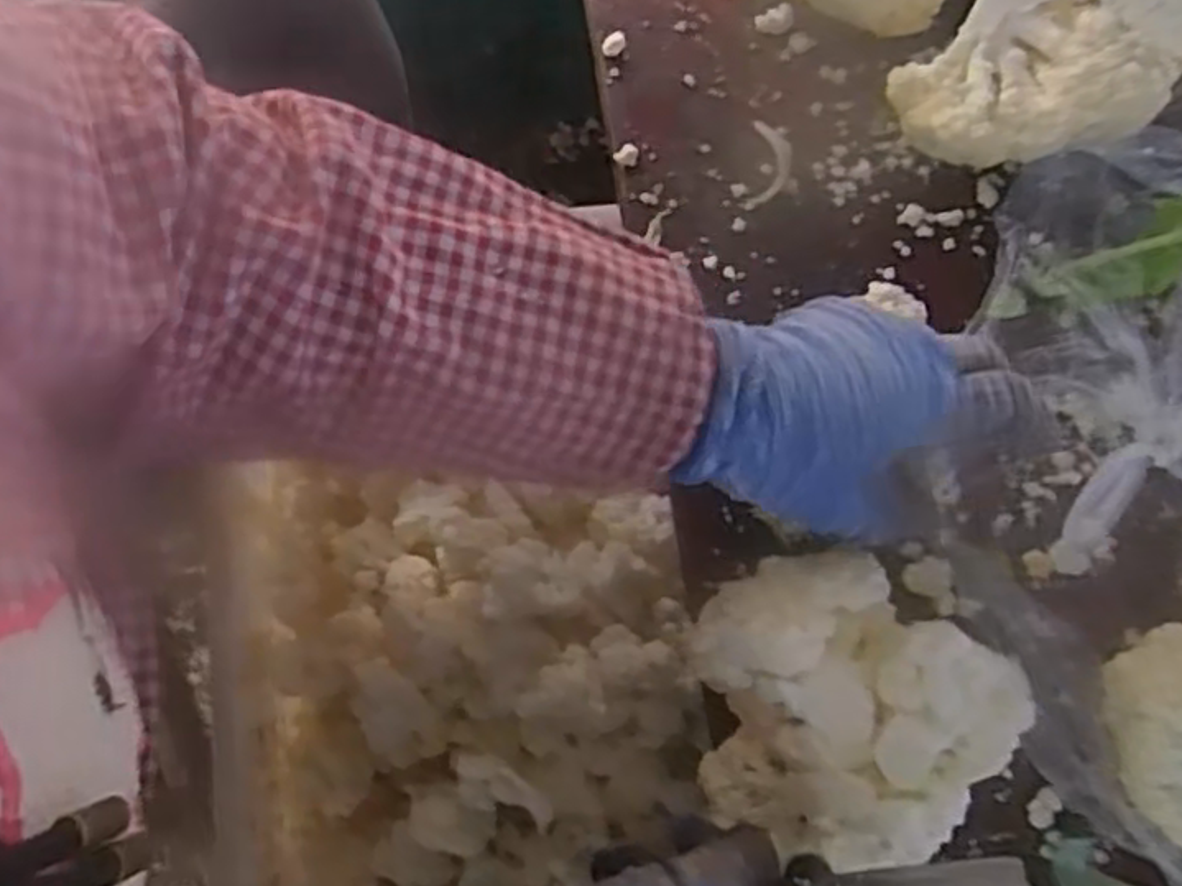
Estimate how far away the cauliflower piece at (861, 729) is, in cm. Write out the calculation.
Endpoints: (702, 682), (1027, 682)
Actual span ~ 12.5 cm
Span in the image = 1027 - 702 = 325 px
Focal length ~ 1040 px
Depth = focal length * actual span / span in the image = 1040 * 12.5 / 325 = 40.0 cm
